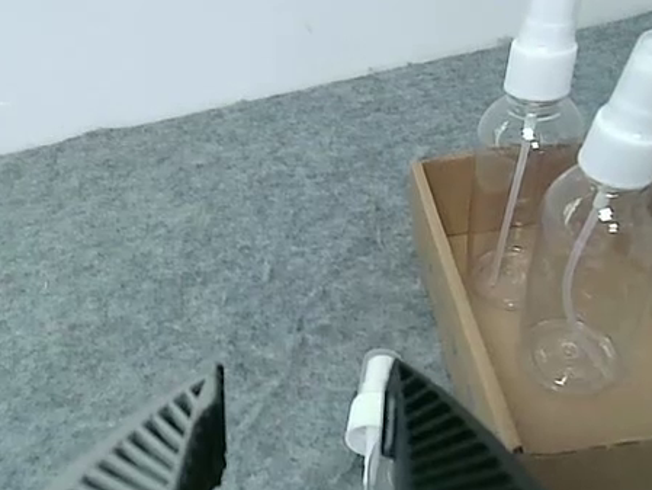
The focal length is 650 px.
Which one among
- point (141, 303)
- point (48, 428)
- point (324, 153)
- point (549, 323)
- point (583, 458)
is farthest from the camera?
point (324, 153)

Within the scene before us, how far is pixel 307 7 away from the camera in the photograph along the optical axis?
0.486 metres

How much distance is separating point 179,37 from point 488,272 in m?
0.296

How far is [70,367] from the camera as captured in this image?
1.091 feet

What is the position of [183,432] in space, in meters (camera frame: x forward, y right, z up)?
(0.103, -0.023, -0.030)

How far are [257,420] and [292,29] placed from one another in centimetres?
31.3

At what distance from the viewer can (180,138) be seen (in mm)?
488

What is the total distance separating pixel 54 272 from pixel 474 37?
358 millimetres

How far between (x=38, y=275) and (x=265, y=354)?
165mm

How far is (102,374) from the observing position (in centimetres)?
32.6

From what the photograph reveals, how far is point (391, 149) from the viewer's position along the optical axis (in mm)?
441

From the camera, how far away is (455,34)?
52.1 centimetres

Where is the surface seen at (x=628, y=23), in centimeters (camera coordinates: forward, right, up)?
(52.9, 23.4, 17.1)

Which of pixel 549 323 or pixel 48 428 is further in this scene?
pixel 48 428

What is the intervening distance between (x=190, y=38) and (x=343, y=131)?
134mm

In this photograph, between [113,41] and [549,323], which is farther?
[113,41]

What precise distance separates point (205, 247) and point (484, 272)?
0.538ft

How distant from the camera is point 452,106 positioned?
47.3 cm

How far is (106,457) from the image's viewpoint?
0.096 metres

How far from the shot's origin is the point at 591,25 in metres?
0.534

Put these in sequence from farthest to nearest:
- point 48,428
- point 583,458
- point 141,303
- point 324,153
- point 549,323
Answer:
point 324,153, point 141,303, point 48,428, point 549,323, point 583,458

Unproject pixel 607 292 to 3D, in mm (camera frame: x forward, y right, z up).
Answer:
(242, 102, -17)

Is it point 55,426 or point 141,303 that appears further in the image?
point 141,303
